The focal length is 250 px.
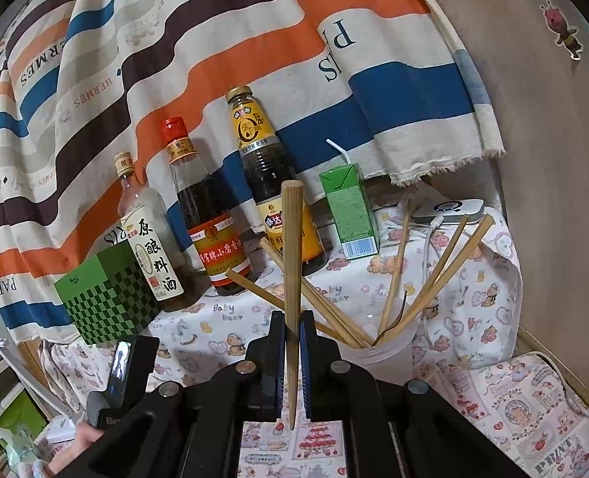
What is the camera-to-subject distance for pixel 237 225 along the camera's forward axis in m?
0.379

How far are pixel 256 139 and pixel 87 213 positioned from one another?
0.352 meters

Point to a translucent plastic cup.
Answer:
(376, 354)

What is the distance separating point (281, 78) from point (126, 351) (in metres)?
0.370

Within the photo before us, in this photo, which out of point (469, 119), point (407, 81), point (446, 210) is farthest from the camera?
point (446, 210)

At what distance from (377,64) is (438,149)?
0.331ft

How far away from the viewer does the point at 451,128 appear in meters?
0.214

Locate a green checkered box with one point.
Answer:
(108,292)

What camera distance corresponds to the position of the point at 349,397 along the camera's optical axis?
0.061 m

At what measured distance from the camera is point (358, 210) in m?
0.271

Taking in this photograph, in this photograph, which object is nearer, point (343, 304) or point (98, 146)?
point (343, 304)

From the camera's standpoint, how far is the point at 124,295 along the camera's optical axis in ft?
0.962

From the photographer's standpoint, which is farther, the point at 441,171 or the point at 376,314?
the point at 376,314

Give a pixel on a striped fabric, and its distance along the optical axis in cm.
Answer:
[169, 60], 28.6 cm

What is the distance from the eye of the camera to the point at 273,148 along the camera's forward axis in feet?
0.893

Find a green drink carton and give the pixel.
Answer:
[350, 211]

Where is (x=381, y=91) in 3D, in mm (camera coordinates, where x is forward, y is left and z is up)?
(197, -82, 140)

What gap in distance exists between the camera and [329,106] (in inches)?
11.62

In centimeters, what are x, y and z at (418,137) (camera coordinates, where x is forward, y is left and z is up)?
(20.0, -11.6, 9.7)

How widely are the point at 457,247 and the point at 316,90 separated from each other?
0.265 meters

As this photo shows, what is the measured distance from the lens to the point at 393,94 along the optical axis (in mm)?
194

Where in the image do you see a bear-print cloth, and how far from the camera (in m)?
[210,329], 0.306 m

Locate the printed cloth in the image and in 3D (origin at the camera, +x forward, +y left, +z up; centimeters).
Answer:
(292,459), at (18.6, 0.2, -23.1)
